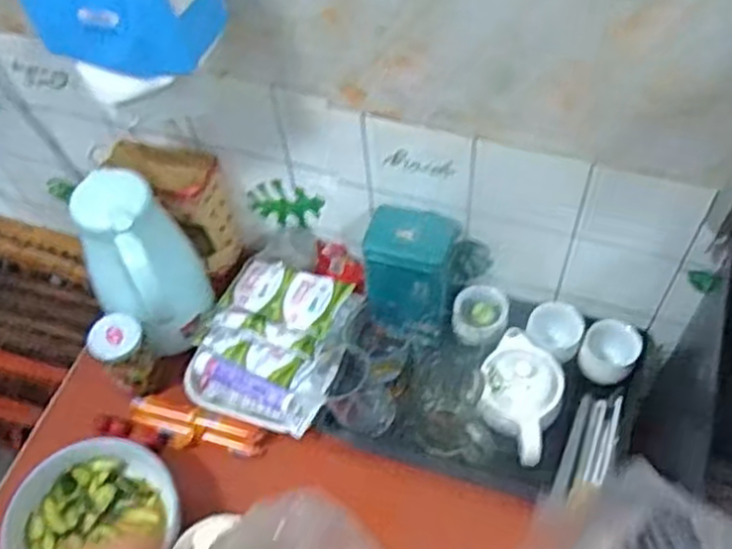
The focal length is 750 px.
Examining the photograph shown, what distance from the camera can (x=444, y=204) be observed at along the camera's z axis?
0.861 meters

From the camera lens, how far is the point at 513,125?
0.736m

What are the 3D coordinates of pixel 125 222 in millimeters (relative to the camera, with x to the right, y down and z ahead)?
(-250, -53, 802)

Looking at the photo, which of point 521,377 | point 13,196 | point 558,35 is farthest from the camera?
point 13,196

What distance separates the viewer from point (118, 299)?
0.874m

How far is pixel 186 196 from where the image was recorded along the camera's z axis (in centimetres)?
91.3

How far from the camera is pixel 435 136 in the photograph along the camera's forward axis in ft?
2.567

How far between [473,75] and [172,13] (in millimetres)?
270

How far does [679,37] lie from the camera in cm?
58.9

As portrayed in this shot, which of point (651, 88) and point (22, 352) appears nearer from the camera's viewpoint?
point (651, 88)

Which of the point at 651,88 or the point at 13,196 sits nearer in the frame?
the point at 651,88

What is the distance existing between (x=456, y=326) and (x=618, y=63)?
38.4 centimetres

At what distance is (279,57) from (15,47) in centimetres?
34.8

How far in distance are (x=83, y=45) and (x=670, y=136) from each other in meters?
0.535

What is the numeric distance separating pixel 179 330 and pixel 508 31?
1.709 feet

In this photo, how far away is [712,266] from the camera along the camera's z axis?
769 millimetres

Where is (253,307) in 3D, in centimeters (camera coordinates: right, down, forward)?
(-13.7, 4.2, 92.8)

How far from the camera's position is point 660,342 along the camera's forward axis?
0.926m

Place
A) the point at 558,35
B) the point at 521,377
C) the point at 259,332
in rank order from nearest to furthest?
the point at 558,35, the point at 521,377, the point at 259,332

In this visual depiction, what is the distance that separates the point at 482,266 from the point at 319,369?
234mm

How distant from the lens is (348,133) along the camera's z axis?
0.820 metres

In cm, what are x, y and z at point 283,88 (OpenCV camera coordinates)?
(-8.4, -19.2, 80.4)

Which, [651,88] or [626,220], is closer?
[651,88]
